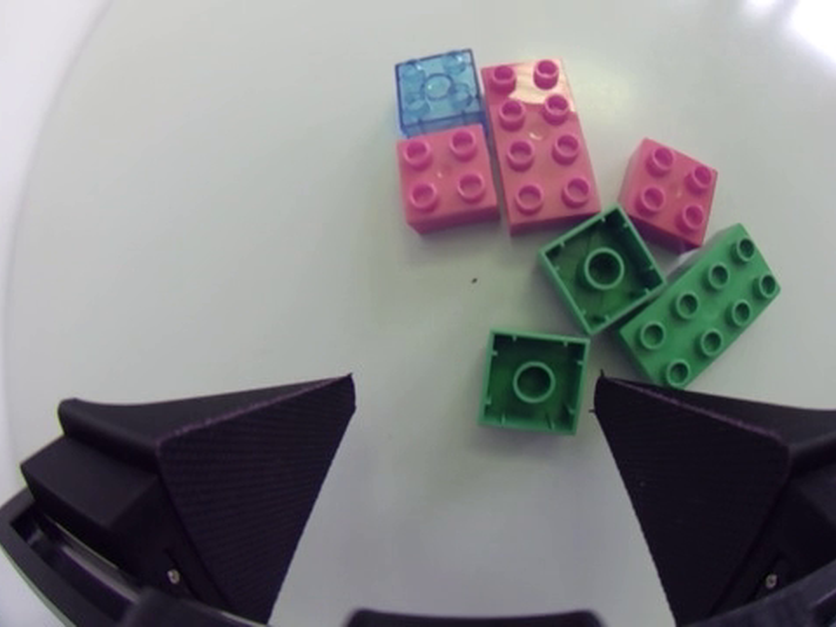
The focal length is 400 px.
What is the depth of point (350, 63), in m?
0.16
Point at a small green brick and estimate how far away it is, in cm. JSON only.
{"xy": [533, 359], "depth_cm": 12.3}
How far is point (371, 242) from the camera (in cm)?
15.0
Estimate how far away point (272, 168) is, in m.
0.16
